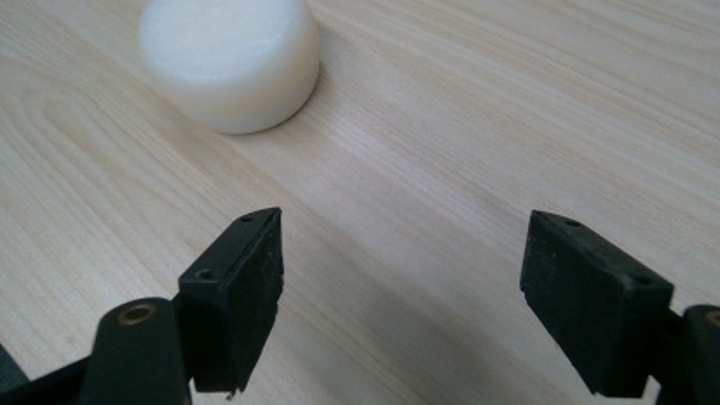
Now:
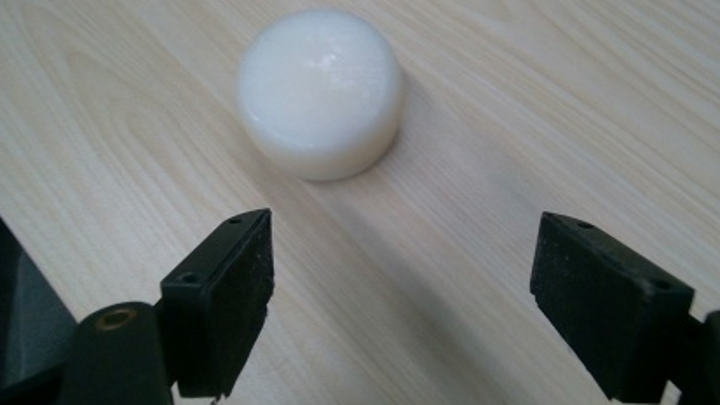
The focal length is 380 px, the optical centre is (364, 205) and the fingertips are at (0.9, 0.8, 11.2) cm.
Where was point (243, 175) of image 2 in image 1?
[166, 143]
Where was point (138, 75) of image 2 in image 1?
[55, 66]
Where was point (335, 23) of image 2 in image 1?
out of view
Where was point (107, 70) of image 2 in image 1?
[22, 65]
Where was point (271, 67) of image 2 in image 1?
[170, 12]
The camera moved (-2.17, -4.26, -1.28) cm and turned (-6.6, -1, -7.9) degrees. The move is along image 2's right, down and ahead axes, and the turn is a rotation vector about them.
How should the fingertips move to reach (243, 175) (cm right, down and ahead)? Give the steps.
Same point in image 1: (166, 143)
Lens distortion: small
Corrected for the turn = (166, 143) rotated by (6.6, 1, 7.9) degrees = (182, 71)
Disparity in y = 71 - 175 = -104 px
Pixels from centre = 71 - 205 = -134 px
Depth = (focal length * move down - pixels from centre * move ahead) / disparity = (380 * (-4.26) - (-134) * (-1.28)) / (-104) = (-1618.8 - 171.52) / (-104) = -1790.32 / (-104) = 17.2 cm
Right of the camera = (x - centre x) * depth / focal length = (243 - 364) * 17.2 / 380 = -5.5 cm
Down from the camera = (y - centre y) * depth / focal length = (175 - 205) * 17.2 / 380 = -1.4 cm
Offset = (right, down, depth) - fingertips = (-5.5, -1.4, 17.2) - (0.9, 0.8, 11.2) = (-6.4, -2.2, 6.0) cm
Is that point where the fingertips would close? no
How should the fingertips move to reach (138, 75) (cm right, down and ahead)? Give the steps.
Same point in image 1: (55, 66)
Lens distortion: small
Corrected for the turn = (55, 66) rotated by (6.6, 1, 7.9) degrees = (75, -27)
Disparity in y = -27 - 75 = -102 px
Pixels from centre = -27 - 205 = -232 px
Depth = (focal length * move down - pixels from centre * move ahead) / disparity = (380 * (-4.26) - (-232) * (-1.28)) / (-102) = (-1618.8 - 296.96) / (-102) = -1915.76 / (-102) = 18.8 cm
Right of the camera = (x - centre x) * depth / focal length = (138 - 364) * 18.8 / 380 = -11.2 cm
Down from the camera = (y - centre y) * depth / focal length = (75 - 205) * 18.8 / 380 = -6.4 cm
Offset = (right, down, depth) - fingertips = (-11.2, -6.4, 18.8) - (0.9, 0.8, 11.2) = (-12.1, -7.2, 7.6) cm
Is that point where the fingertips would close? no
